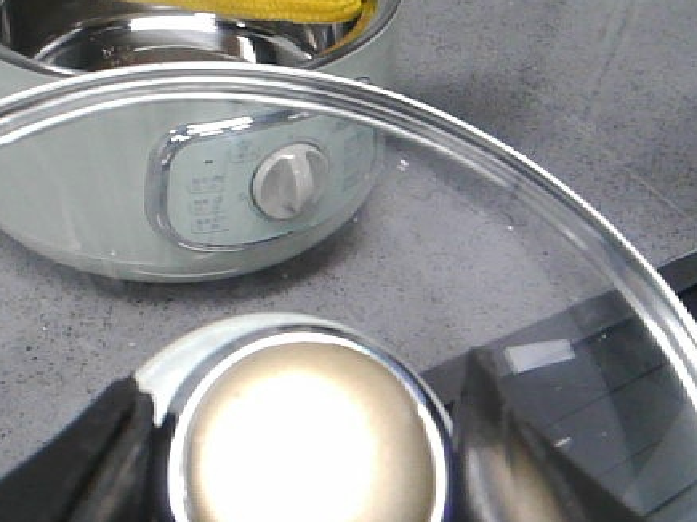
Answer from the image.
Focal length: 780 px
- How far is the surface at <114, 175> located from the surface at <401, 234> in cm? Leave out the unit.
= 18.8
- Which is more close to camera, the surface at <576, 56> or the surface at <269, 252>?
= surface at <269, 252>
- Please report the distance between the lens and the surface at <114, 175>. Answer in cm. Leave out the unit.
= 34.5
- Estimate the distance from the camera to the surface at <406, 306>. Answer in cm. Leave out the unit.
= 43.2
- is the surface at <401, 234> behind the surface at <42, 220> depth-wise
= Yes
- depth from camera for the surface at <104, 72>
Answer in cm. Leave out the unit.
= 19.5
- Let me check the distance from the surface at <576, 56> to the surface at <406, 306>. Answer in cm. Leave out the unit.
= 32.0
